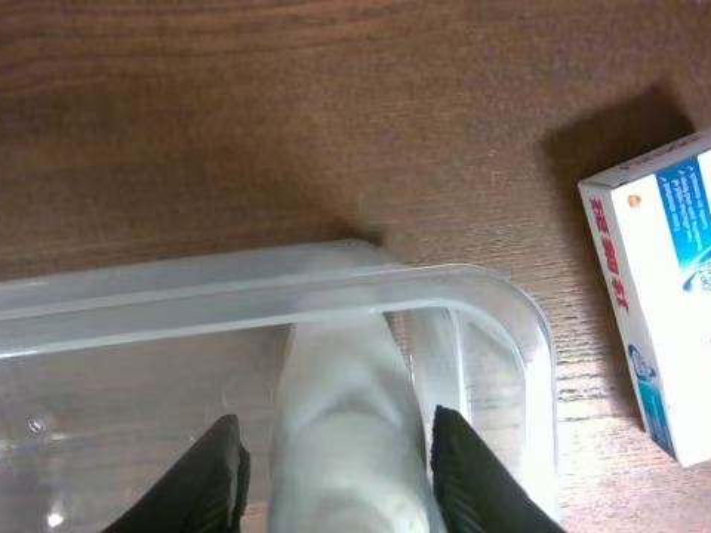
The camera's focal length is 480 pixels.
(1) Suppose you stand behind the camera facing the same way. Which shoulder, right or left, is the container @ x=40, y=385 closer to?
Solution: left
(2) In a horizontally flipped print of this photo, which half, left or right, should you tell a friend to check for the box @ x=679, y=212?
Solution: left
(3) Should a rope on the box @ x=679, y=212 be pulled leftwards to centre it in the frame?
Solution: yes
